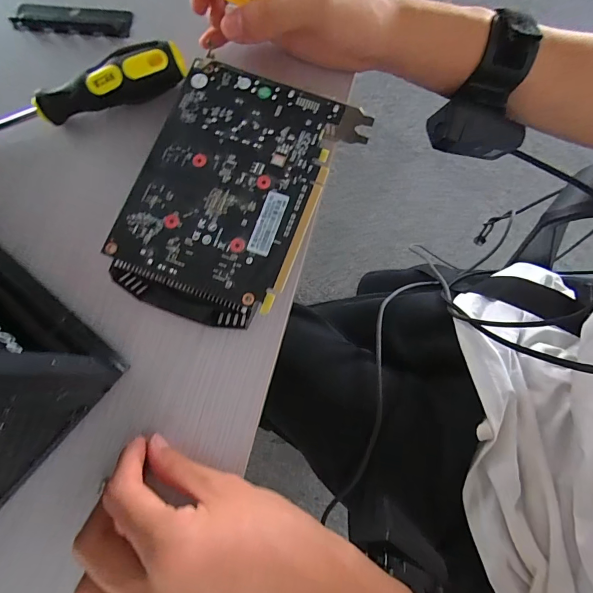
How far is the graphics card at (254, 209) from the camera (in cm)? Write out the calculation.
Opposite edges: (291, 86), (178, 317)
Actual size ≈ 16.9 cm
Size in pixels = √((291 − 178)² + (317 − 86)²) = 257 px
Focal length ≈ 370 px
Depth = focal length × actual size ÷ size in pixels = 370 × 16.9 ÷ 257 = 24.3 cm
